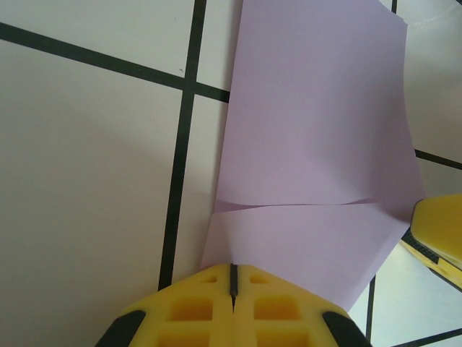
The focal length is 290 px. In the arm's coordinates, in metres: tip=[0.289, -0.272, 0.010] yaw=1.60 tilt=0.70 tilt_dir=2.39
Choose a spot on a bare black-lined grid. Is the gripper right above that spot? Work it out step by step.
Bare black-lined grid: at (11, 34)
Going straight down, the gripper lands at: (229, 276)
Error right in the image ≈ -0.060 m
Error up in the image ≈ 0.068 m
Image right, in the arm's axes = (cos(yaw), sin(yaw)) = (cos(1.60), sin(1.60)) = (-0.029, 1.000)
Image up, in the arm's axes = (-sin(yaw), cos(yaw)) = (-1.000, -0.029)
Move = error right · image right + error up · image up = -0.060 · (-0.029, 1.000) + 0.068 · (-1.000, -0.029) = (-0.066, -0.062) m
New position = tip + move = (0.289, -0.272) + (-0.066, -0.062) = (0.223, -0.334) m
Length of the move = √((-0.066)² + (-0.062)²) = 0.091 m
Lined up (within 0.02 m)? 0.091 ≥ 0.02, so no
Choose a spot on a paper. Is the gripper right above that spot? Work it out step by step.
Paper: at (320, 189)
Going straight down, the gripper lands at: (229, 276)
Error right in the image ≈ 0.041 m
Error up in the image ≈ 0.029 m
Image right, in the arm's axes = (cos(yaw), sin(yaw)) = (cos(1.60), sin(1.60)) = (-0.029, 1.000)
Image up, in the arm's axes = (-sin(yaw), cos(yaw)) = (-1.000, -0.029)
Move = error right · image right + error up · image up = 0.041 · (-0.029, 1.000) + 0.029 · (-1.000, -0.029) = (-0.030, 0.040) m
New position = tip + move = (0.289, -0.272) + (-0.030, 0.040) = (0.259, -0.232) m
Length of the move = √((-0.030)² + 0.040²) = 0.050 m
Lined up (within 0.02 m)? 0.050 ≥ 0.02, so no
